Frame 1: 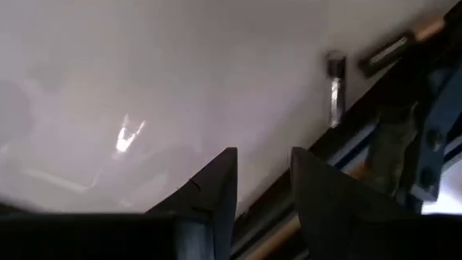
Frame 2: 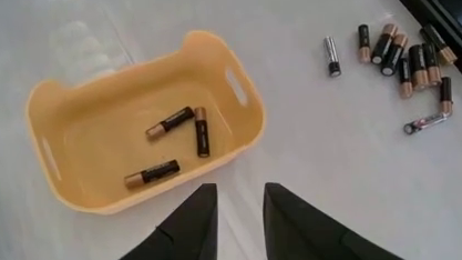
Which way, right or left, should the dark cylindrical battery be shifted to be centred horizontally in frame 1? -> left
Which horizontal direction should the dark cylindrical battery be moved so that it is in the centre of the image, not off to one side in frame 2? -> left
